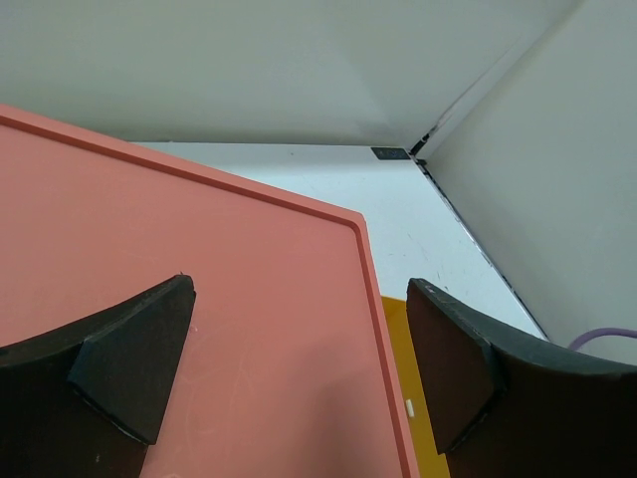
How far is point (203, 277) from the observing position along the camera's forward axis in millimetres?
171

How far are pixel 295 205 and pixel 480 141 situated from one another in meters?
0.73

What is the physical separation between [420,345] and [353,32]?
48.8 cm

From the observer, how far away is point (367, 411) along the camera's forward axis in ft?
0.58

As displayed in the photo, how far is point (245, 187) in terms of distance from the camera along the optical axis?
20.8 centimetres

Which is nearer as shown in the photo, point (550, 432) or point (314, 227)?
point (550, 432)

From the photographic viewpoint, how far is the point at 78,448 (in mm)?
79

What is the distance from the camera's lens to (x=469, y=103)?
2.604ft

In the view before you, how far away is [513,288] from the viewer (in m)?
0.82

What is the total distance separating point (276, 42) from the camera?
0.47 m

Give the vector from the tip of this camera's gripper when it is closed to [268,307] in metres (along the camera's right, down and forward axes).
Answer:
(-0.014, 0.013, 0.030)

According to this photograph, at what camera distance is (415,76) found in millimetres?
650

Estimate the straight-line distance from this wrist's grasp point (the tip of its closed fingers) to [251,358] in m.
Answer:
0.04

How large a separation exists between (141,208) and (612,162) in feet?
2.53

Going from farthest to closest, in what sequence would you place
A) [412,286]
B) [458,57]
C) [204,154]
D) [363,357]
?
[458,57] → [204,154] → [363,357] → [412,286]

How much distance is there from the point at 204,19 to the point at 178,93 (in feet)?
0.31

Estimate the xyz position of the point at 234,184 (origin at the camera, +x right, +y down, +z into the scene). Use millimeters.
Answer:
(-40, -30, 205)

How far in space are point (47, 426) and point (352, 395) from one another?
0.429ft

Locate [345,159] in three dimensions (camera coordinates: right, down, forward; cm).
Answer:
(6.1, -14.5, 68.3)

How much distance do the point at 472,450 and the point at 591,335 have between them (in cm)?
81.1

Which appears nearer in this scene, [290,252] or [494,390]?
[494,390]

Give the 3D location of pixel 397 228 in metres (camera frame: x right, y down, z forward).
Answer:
(0.143, -0.024, 0.646)

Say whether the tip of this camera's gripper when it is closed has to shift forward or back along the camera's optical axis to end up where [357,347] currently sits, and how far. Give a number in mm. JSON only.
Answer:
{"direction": "forward", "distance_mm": 44}

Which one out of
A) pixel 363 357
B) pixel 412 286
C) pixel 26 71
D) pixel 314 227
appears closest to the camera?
pixel 412 286

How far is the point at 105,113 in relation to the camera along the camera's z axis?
443 mm

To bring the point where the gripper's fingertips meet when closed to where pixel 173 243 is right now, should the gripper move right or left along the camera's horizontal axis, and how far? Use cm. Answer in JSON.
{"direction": "left", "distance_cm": 5.6}

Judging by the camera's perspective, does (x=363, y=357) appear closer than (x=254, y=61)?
Yes
